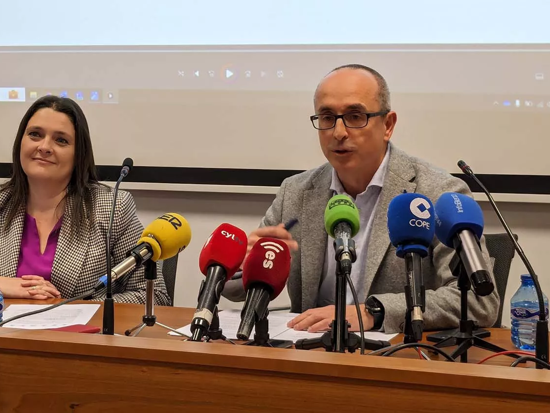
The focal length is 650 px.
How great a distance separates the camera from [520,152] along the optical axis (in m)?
2.87

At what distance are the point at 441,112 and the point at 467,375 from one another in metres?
2.25

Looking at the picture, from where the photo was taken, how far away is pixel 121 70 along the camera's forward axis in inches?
128

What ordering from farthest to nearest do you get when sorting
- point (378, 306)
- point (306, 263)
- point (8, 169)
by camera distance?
point (8, 169) → point (306, 263) → point (378, 306)

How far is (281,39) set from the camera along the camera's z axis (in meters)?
3.06

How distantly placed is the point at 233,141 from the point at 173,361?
229 cm

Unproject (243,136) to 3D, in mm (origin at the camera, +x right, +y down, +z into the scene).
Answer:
(-154, -340, 3161)

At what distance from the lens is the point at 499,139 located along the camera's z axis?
2881 millimetres

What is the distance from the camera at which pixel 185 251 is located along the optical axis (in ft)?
10.9

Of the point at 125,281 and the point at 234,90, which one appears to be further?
the point at 234,90

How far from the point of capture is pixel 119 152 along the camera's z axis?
3288mm

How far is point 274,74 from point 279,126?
0.80 ft

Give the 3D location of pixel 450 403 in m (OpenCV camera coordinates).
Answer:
(0.23, 0.26, 0.87)

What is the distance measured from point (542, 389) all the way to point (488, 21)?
2.32 metres

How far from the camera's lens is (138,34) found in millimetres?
3202

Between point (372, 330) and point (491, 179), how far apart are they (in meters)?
1.51

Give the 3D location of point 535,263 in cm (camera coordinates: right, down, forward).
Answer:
(116, 25, 295)

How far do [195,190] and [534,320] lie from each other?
1.91 metres

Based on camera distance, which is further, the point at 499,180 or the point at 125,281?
the point at 499,180

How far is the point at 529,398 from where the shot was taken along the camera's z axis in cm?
84

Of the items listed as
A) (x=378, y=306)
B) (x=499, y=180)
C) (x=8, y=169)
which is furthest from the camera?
(x=8, y=169)

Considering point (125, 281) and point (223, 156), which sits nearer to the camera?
point (125, 281)

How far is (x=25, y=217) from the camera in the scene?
2369 mm
